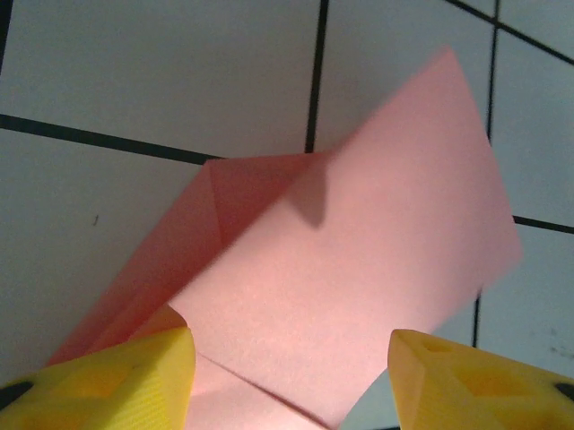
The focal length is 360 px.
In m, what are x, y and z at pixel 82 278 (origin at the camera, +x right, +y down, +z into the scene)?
(-0.060, 0.018, 0.105)

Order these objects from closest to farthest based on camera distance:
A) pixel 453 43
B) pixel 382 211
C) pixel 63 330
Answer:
pixel 63 330 → pixel 382 211 → pixel 453 43

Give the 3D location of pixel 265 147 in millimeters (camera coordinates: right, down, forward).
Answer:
(-7, -25, 130)

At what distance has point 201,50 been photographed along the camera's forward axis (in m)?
0.121

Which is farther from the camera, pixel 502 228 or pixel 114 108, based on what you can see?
pixel 502 228

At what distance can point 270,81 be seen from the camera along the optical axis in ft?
0.430

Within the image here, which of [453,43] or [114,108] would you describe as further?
[453,43]

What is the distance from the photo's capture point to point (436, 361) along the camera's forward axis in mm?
72

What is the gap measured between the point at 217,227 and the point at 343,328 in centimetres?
6.4

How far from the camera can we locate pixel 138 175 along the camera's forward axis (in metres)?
0.112

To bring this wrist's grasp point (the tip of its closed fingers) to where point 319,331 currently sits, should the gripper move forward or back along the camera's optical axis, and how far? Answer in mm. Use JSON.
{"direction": "forward", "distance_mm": 42}

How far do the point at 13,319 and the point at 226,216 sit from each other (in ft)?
0.221

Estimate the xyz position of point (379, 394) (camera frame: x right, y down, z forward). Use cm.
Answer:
(4.0, 7.4, 14.8)

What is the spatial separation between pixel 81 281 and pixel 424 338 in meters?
0.097

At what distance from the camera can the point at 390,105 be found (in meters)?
0.153

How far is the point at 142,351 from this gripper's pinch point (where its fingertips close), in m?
0.037

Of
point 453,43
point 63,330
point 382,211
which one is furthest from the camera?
point 453,43

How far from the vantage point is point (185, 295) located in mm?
114

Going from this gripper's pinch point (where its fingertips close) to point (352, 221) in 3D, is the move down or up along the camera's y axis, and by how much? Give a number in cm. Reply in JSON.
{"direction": "up", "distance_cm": 3.2}

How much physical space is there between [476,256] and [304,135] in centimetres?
10.6

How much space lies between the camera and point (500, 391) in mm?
70

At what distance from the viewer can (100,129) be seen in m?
0.108

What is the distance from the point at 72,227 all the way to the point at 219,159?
50 mm

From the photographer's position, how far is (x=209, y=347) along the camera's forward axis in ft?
0.386

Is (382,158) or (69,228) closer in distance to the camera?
(69,228)

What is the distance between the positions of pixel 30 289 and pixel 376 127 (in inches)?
5.30

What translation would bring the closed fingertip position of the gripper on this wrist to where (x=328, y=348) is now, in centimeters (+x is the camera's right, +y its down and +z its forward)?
(1.5, 1.7, 4.4)
